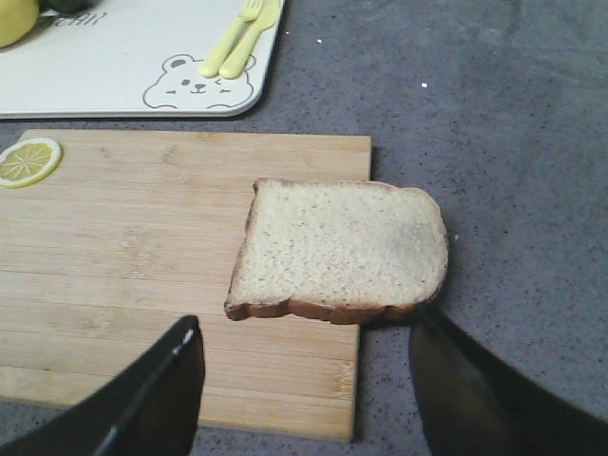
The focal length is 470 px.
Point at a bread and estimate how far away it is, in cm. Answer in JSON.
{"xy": [343, 252], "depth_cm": 30.9}
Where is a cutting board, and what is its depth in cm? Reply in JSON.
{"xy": [121, 244], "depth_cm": 35.0}
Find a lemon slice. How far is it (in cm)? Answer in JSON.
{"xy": [30, 159], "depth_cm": 41.0}
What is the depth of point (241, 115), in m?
0.45
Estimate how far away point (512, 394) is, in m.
0.07
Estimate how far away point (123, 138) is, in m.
0.42
